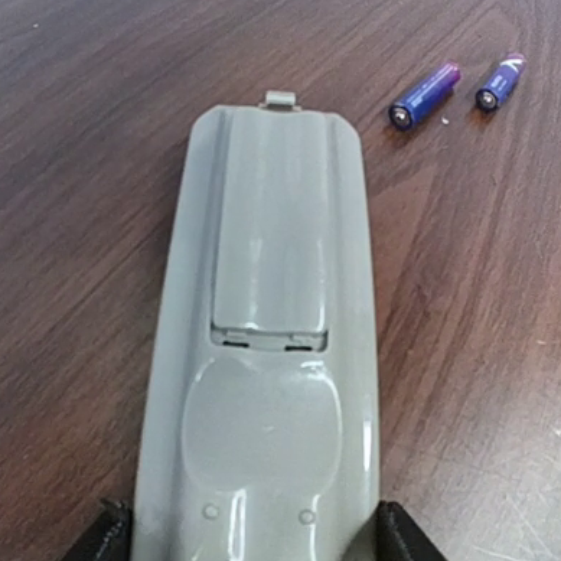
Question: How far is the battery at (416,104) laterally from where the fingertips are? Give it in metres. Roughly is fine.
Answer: Relative to the jaws, the side-to-side position of the battery at (416,104) is 0.06 m to the right.

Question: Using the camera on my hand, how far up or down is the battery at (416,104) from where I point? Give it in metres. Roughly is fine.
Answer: Viewed through the wrist-mounted camera, the battery at (416,104) is displaced vertically from the gripper's boresight by 0.08 m up.

